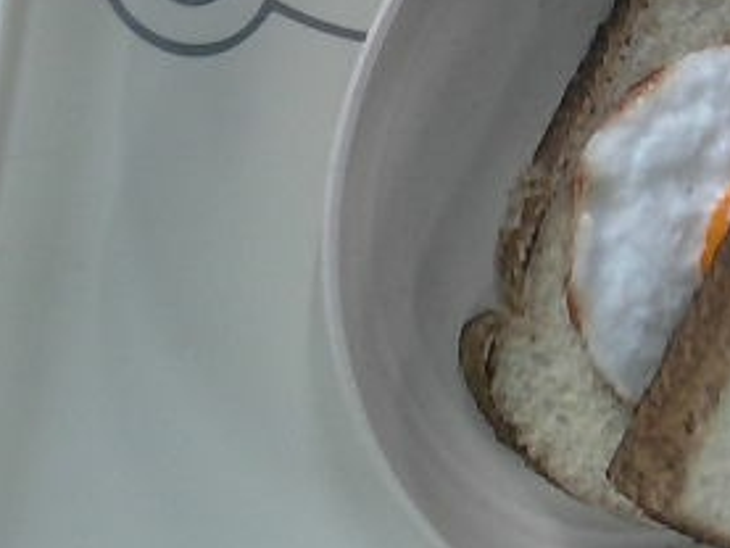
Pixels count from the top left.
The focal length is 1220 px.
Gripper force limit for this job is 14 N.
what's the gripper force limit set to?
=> The gripper force limit is 14 N.
At what distance from the camera does the point at [267, 457] appear?
=> around 26.5 cm
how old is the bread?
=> Can't tell from a photo.
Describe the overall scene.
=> A pale round dish sits on a light surface with a dark grey curved line printed near the top left. In the dish, at the right of the frame, is sliced bread with a fried egg on it. Another piece of bread partly covers the egg, and the food is cut off by the frame edge.
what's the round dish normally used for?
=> Holding or serving food.
